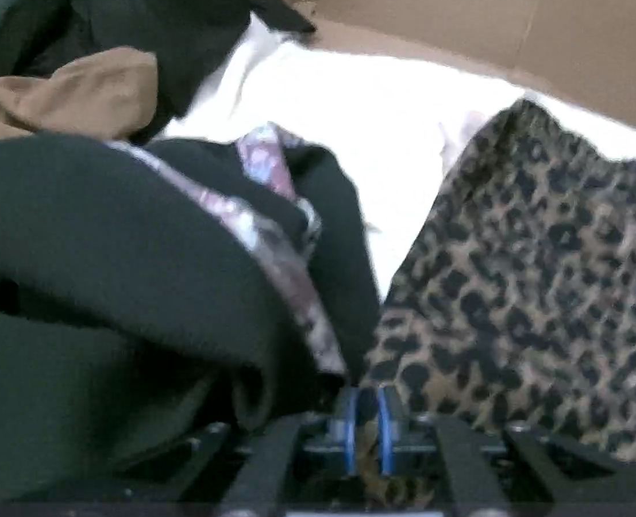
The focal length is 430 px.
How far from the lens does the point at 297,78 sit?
36.8cm

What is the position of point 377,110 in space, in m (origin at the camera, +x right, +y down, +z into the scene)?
(0.047, -0.125, 0.340)

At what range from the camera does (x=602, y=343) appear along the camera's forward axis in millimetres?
226

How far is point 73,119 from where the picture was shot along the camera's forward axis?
0.899 ft

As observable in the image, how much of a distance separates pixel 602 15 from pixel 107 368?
2.136ft

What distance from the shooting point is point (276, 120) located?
1.067ft

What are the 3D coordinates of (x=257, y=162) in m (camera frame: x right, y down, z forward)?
(-0.041, -0.064, 0.277)

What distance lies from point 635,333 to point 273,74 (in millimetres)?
370

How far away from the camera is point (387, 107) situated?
0.345 meters

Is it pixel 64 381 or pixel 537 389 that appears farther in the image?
pixel 537 389

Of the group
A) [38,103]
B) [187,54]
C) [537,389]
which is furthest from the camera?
[187,54]

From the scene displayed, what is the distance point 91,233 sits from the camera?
0.441 ft

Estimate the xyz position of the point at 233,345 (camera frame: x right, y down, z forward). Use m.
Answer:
(-0.028, 0.028, 0.136)

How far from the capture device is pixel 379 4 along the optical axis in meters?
0.502

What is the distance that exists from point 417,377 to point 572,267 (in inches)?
6.07

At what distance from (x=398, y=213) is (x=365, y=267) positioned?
50 millimetres

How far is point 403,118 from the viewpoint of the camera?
33.7 centimetres

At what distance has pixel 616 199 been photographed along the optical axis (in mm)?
288

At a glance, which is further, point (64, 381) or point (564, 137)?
point (564, 137)

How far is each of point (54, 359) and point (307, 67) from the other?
1.158 feet

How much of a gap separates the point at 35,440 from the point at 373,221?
0.735 feet

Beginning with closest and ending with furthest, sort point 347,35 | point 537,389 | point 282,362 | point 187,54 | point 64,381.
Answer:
point 64,381 < point 282,362 < point 537,389 < point 187,54 < point 347,35

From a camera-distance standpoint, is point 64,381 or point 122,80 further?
point 122,80
